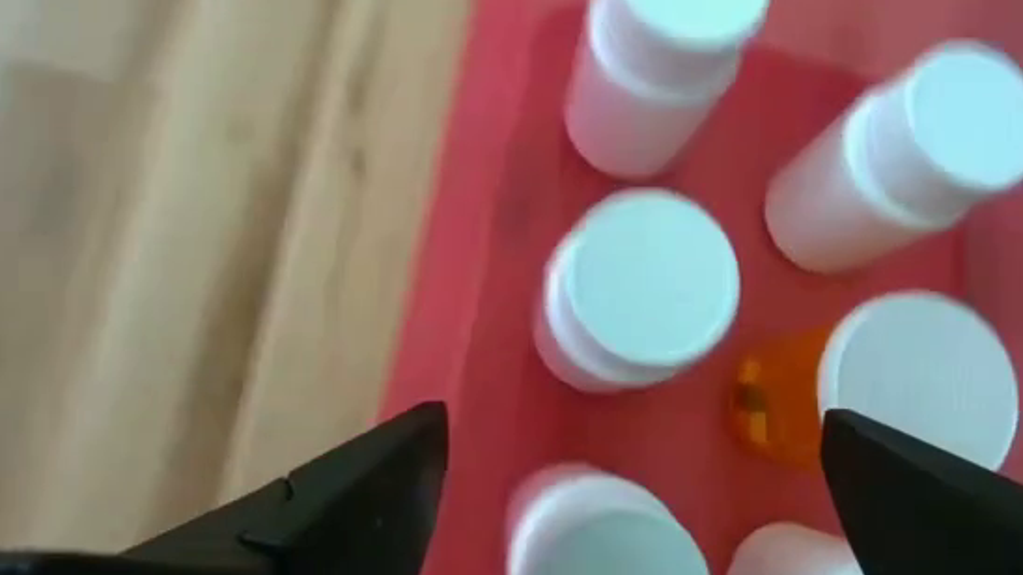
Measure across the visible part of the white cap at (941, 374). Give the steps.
Actual span ≈ 4.4 cm
Edge pixels: (830, 338), (1016, 398)
Span in pixels = √((1016 − 830)² + (398 − 338)²) = 195 px
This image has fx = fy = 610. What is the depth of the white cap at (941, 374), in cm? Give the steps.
Distance from the camera = focal length × actual span / span in pixels = 610 × 4.4 / 195 = 13.8 cm
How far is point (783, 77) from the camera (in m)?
0.215
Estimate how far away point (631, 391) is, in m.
0.189
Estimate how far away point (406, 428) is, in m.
0.097
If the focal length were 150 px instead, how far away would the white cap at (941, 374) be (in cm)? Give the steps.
Distance from the camera = focal length × actual span / span in pixels = 150 × 4.4 / 195 = 3.4 cm
